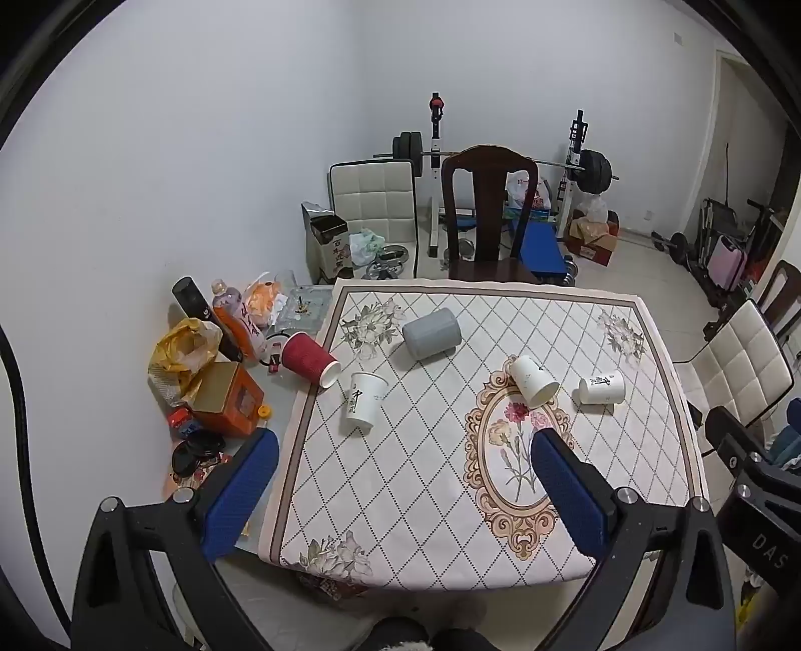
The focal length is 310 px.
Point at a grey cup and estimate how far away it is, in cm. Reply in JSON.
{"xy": [431, 332], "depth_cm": 59.9}
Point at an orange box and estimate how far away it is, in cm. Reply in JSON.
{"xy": [227, 397], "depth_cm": 48.2}
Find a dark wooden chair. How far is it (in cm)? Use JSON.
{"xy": [488, 210], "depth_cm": 119.1}
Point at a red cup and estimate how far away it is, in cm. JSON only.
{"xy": [308, 359], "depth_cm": 58.8}
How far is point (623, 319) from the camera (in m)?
0.677
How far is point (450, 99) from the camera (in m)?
1.611
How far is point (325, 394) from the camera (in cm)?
60.9
